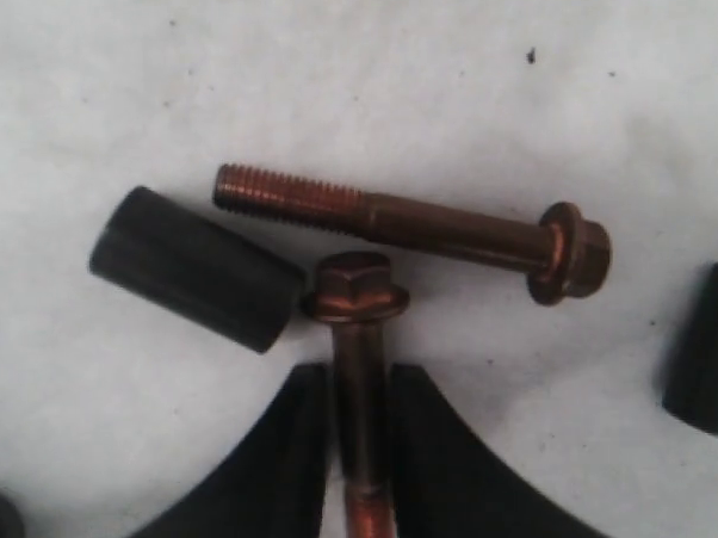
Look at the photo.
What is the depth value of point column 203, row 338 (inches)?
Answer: 4.8
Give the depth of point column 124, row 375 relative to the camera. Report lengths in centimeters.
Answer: 12.0
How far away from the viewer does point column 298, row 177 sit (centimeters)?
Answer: 11.8
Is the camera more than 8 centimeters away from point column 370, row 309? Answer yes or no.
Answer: Yes
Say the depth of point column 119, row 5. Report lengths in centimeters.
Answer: 10.7
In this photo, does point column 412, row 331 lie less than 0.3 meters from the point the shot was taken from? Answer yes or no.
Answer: Yes
